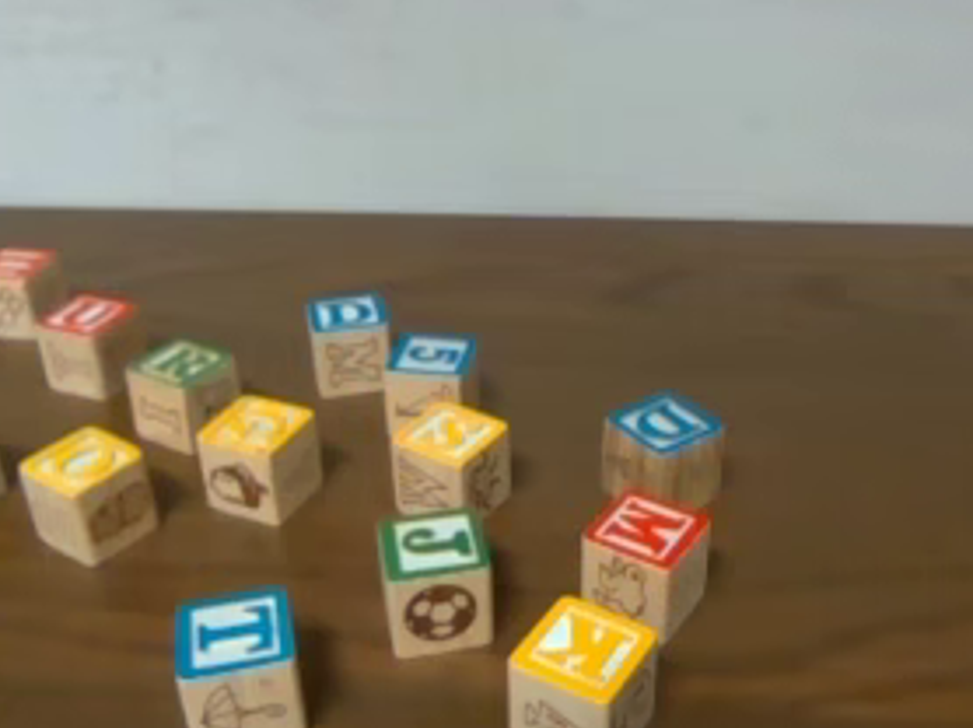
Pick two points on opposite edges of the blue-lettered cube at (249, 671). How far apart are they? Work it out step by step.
Real size ≈ 2.9 cm
Endpoints: (181, 681), (295, 665)
Size in pixels = √((295 − 181)² + (681 − 665)²) = 115 px
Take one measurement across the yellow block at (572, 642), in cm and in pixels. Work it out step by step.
Real size ≈ 3.0 cm
Endpoints: (537, 627), (636, 671)
Size in pixels = √((636 − 537)² + (671 − 627)²) = 108 px
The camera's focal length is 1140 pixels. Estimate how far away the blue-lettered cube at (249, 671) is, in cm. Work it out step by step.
Depth = focal length × real size / size in pixels = 1140 × 2.9 / 115 = 28.7 cm
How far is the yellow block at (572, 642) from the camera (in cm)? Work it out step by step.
Depth = focal length × real size / size in pixels = 1140 × 3.0 / 108 = 31.7 cm
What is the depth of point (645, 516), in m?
0.343
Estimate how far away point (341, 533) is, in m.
0.386
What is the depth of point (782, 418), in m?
0.446
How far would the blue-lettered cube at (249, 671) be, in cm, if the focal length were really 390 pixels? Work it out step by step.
Depth = focal length × real size / size in pixels = 390 × 2.9 / 115 = 9.8 cm
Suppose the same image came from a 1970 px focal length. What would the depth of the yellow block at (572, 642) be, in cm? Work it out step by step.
Depth = focal length × real size / size in pixels = 1970 × 3.0 / 108 = 54.7 cm
